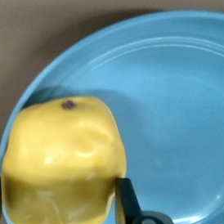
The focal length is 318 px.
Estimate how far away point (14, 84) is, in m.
0.18
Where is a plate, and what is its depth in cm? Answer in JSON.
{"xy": [209, 126], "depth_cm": 19.0}
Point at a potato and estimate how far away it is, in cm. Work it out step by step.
Location: (62, 171)
Endpoints: (1, 172), (126, 172)
Span in the image = 126 - 1 = 125 px
Real span ≈ 5.9 cm
Depth = focal length × real span / span in the image = 318 × 5.9 / 125 = 15.0 cm
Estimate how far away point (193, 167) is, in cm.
19.9
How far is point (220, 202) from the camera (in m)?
0.20
